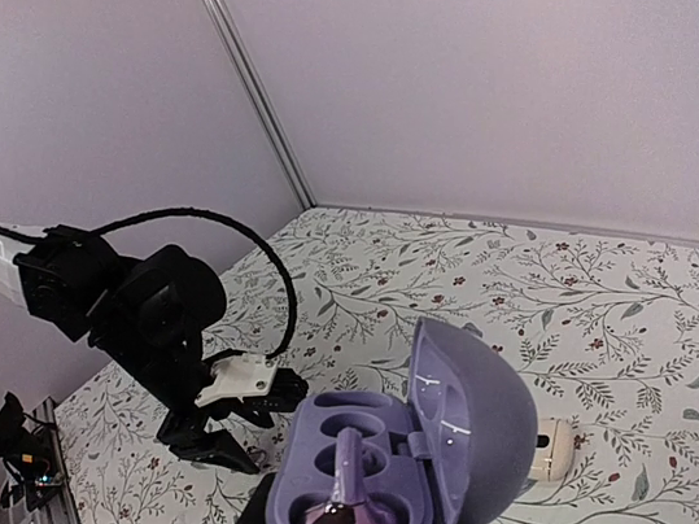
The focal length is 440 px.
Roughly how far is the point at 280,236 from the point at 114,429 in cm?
51.7

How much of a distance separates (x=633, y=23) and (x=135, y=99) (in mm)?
839

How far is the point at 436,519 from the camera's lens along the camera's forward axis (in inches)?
2.53

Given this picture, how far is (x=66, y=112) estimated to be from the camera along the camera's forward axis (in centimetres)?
68.3

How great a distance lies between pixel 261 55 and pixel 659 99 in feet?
2.45

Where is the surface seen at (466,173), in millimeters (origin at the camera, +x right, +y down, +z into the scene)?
(182, -138, 666)

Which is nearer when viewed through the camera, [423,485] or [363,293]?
[423,485]

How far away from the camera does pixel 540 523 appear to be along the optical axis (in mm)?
269

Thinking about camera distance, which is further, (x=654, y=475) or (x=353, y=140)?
(x=353, y=140)

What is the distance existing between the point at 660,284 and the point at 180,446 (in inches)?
20.48

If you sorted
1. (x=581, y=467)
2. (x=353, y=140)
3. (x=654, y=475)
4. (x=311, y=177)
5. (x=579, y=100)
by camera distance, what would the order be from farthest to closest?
(x=311, y=177)
(x=353, y=140)
(x=579, y=100)
(x=581, y=467)
(x=654, y=475)

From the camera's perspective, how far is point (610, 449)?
29.1 cm

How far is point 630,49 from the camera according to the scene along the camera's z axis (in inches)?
14.96

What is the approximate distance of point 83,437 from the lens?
1.866 ft

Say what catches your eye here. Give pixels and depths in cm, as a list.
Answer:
- purple charging case (362, 487): 6.6 cm

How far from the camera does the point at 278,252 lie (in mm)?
869

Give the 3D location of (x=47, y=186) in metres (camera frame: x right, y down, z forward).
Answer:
(-0.563, -0.142, 0.684)

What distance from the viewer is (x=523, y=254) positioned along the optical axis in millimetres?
552
